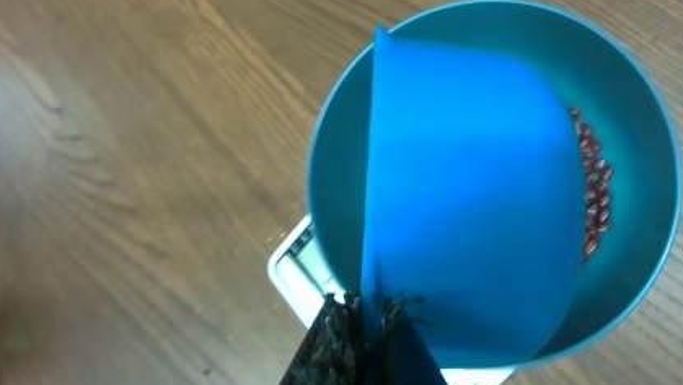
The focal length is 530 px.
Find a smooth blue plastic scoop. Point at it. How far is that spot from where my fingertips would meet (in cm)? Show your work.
Where the fingertips would meet: pixel (375, 331), depth ≈ 9.5 cm
Smooth blue plastic scoop: pixel (473, 232), depth ≈ 10.0 cm
Ahead = object depth - fingertip depth = 10.0 - 9.5 = 0.5 cm
Right of the fingertips ≈ 1.9 cm
Down from the fingertips ≈ -1.7 cm
Straight-line distance = √(ahead² + right² + down²) = √(0.5² + 1.9² + (-1.7)²) = 2.6 cm
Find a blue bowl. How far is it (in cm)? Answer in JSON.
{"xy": [597, 75], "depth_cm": 25.8}
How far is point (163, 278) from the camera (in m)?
0.400
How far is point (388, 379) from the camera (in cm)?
6.7
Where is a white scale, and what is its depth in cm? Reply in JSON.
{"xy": [304, 279], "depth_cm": 34.7}
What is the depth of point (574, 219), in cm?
10.9
